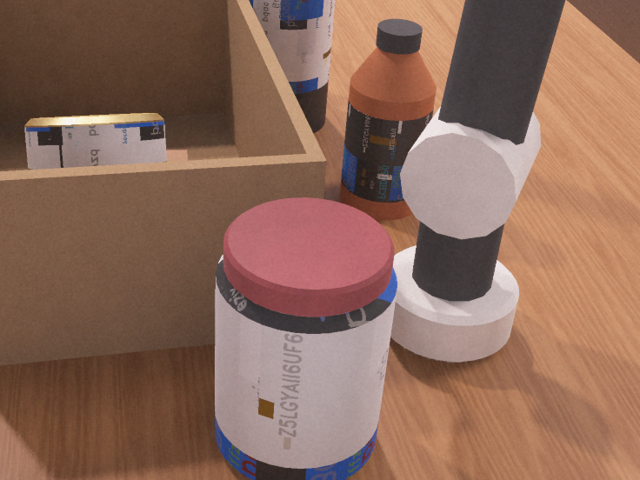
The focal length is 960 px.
What's the camera's distance to the jar @ 302,341? Answer in a sentence.
Answer:
Along the camera's viewing axis, the jar @ 302,341 is 0.42 metres out.
Find the depth of the bottle @ 385,120. Answer in a sentence.
Answer:
The camera is separated from the bottle @ 385,120 by 0.65 metres.
How do the can @ 95,140 and point 635,283 compare, which is closer to the camera? Answer in a sentence.
Answer:
Between the can @ 95,140 and point 635,283, the lens is nearest to the can @ 95,140.
does point 14,263 sit further than 0.9 metres away from the lens
True or false?
Answer:
False
depth from camera for point 544,35
Answer in a sentence.
Answer:
From where the picture was taken, point 544,35 is about 0.47 metres away.
